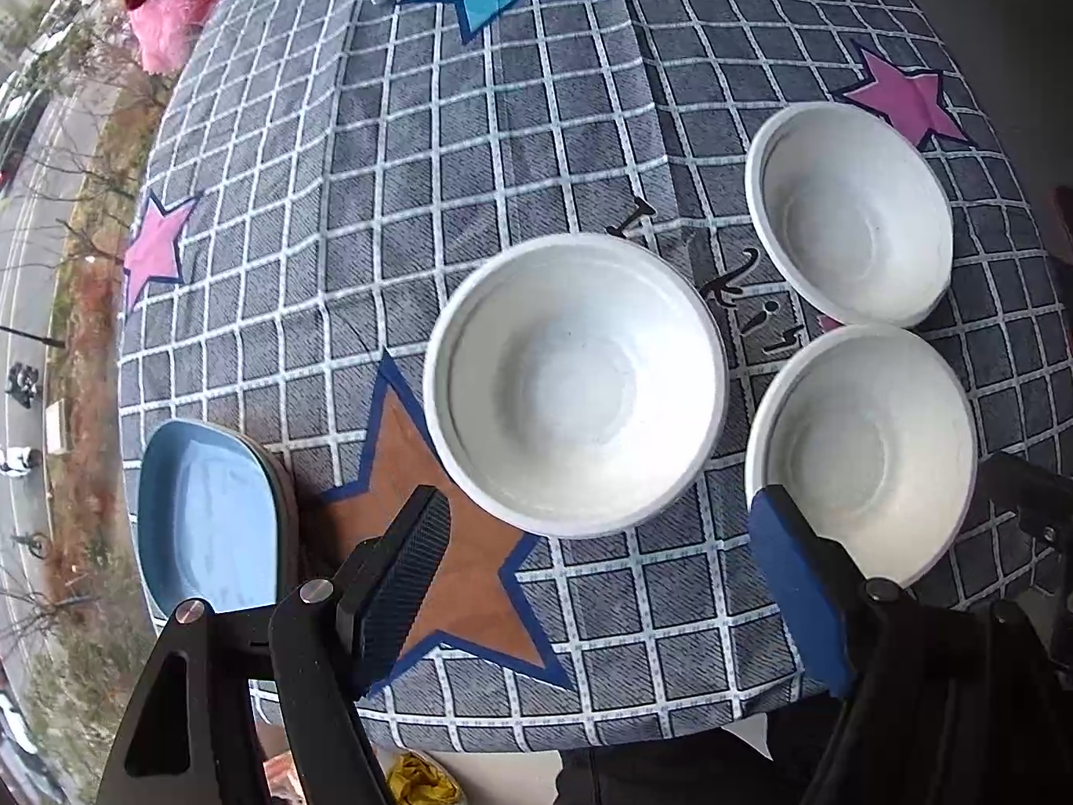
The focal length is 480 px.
(1) Looking at the white bowl at pixel (573, 371), how wide is it?
[A] 4.8 inches [B] 8.3 inches
Solution: A
(2) How far from the camera would you say the white bowl at pixel (573, 371) is?
[A] 9.1 inches [B] 18.8 inches
Solution: A
